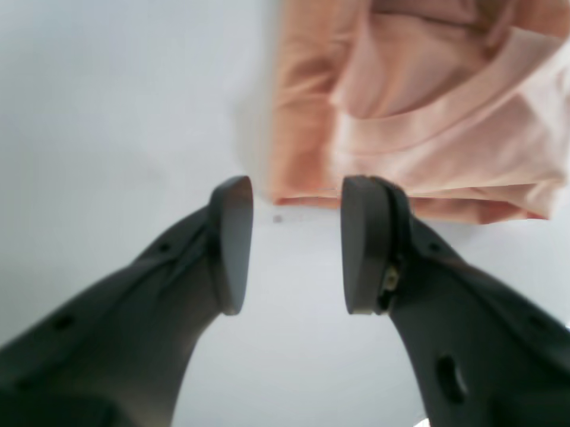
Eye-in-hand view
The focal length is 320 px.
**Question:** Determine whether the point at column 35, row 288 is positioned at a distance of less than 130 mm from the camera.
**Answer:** no

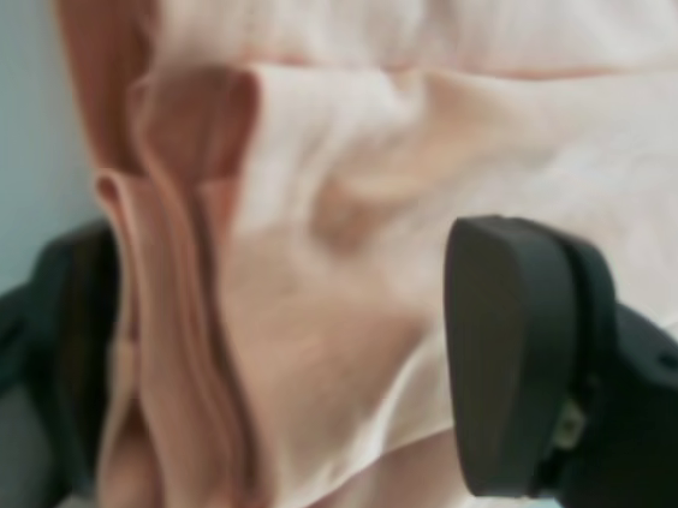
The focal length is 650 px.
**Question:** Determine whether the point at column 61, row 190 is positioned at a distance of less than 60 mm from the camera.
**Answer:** no

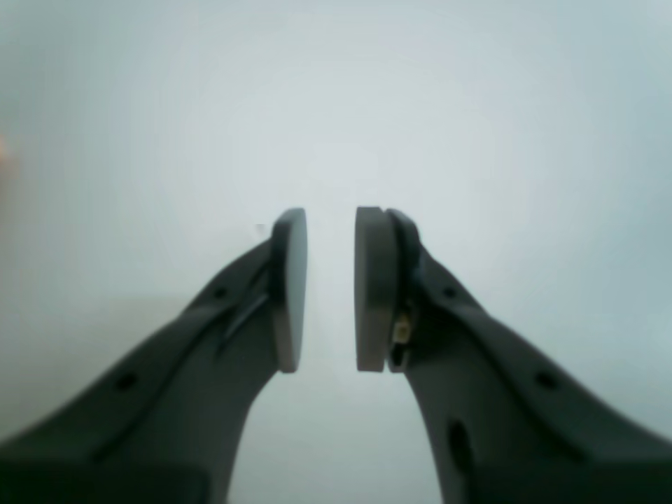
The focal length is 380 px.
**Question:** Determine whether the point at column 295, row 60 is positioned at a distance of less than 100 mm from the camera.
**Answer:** no

